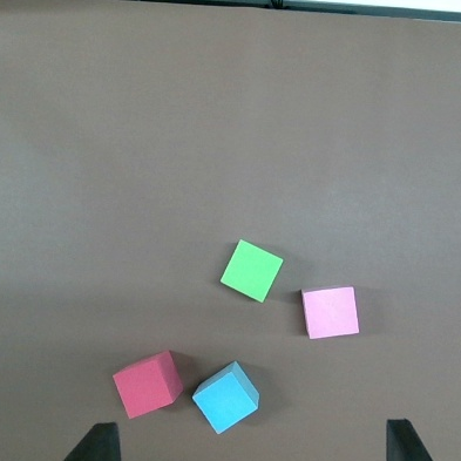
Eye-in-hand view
Prompt: Suppose the pink block @ (x=149, y=384) gets carried past the green block @ (x=251, y=271) to its far side. Would it go left or right across the image?
Response: right

Prompt: If a sheet slid horizontally across the camera's lens and covered the pink block @ (x=149, y=384) before the green block @ (x=251, y=271), which side did it come in from, right or left?
Response: left

